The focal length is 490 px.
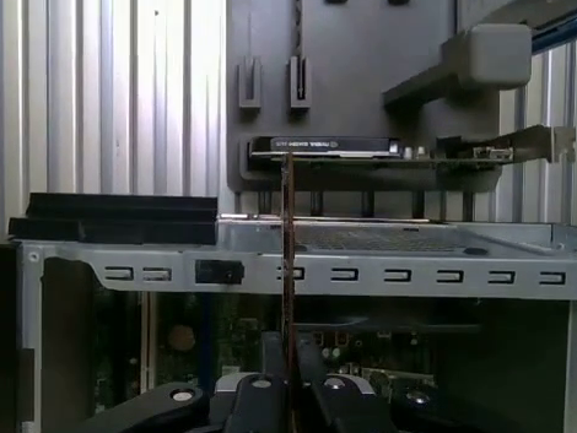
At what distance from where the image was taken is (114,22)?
341 mm

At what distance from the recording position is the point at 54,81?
1.111 feet

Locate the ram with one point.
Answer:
[287, 241]

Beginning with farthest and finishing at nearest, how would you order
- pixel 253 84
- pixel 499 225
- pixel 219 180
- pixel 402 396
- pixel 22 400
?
1. pixel 499 225
2. pixel 219 180
3. pixel 253 84
4. pixel 22 400
5. pixel 402 396

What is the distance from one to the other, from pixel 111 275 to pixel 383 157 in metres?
0.174

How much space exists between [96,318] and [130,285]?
178mm

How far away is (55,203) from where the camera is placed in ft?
0.709

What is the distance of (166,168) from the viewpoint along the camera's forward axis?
35.3 cm

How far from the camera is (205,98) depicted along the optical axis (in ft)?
1.157

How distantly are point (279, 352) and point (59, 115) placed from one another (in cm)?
28.0

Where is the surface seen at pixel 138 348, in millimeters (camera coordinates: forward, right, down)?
(344, -108, 95)

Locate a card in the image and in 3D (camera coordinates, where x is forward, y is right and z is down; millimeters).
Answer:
[349,151], at (289, 35, -39)

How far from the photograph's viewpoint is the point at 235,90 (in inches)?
13.75

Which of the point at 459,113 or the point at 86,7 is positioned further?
the point at 459,113

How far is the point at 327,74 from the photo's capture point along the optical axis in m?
0.355

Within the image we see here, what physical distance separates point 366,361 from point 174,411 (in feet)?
0.945

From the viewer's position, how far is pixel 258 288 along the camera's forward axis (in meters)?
0.197

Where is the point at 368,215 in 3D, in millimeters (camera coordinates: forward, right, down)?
(374, 60, -1)

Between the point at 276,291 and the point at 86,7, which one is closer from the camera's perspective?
the point at 276,291
